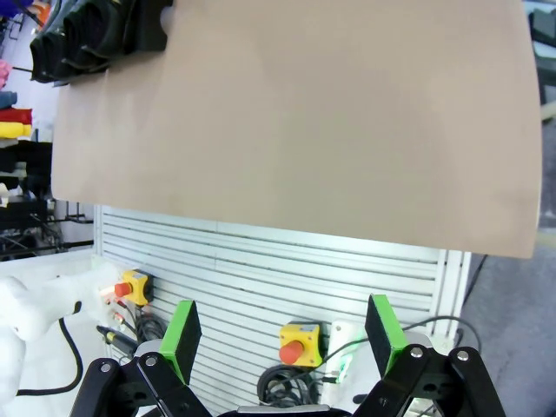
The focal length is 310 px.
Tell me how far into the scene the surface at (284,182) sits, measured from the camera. 0.481 m.
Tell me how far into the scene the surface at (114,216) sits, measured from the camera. 0.889 m.
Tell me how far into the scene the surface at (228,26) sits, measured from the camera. 0.505 m.
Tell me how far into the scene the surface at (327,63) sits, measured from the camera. 0.435 m.
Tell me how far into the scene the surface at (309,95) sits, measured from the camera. 0.452 m.
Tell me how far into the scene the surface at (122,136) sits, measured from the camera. 0.646 m.
